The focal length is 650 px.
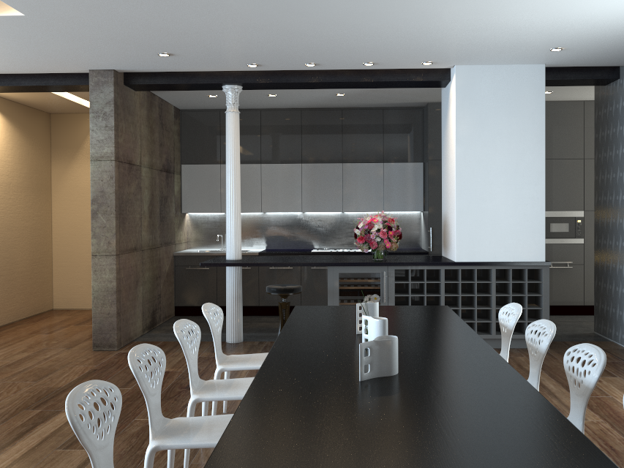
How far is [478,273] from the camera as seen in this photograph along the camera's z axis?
23.4 feet

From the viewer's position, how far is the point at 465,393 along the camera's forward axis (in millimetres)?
2628

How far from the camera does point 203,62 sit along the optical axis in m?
6.59

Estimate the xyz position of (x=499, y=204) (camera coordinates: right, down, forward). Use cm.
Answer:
(196, -31, 674)

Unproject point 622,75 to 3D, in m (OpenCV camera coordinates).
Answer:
(3.33, -1.70, 6.85)

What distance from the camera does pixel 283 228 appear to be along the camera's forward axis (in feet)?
32.6

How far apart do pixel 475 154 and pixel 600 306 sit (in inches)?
97.6

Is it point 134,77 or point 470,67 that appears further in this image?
point 134,77

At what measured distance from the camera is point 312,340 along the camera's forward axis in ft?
12.3

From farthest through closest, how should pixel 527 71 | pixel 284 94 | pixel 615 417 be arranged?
pixel 284 94
pixel 527 71
pixel 615 417

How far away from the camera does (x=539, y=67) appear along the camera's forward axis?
6671 millimetres

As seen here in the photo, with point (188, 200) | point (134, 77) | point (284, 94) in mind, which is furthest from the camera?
point (188, 200)

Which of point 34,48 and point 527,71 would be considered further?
point 527,71

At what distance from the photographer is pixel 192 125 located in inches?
378

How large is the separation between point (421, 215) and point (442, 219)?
7.05ft

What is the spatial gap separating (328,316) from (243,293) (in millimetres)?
4737

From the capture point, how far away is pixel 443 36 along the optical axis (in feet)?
18.4

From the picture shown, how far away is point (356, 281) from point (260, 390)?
4262 mm

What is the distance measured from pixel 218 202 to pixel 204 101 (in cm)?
153

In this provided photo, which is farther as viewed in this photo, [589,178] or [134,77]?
[589,178]

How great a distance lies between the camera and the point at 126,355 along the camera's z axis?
680 cm

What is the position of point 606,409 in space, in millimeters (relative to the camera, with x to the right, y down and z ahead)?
(2178, 1294, 4758)

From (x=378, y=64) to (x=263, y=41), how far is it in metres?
1.45
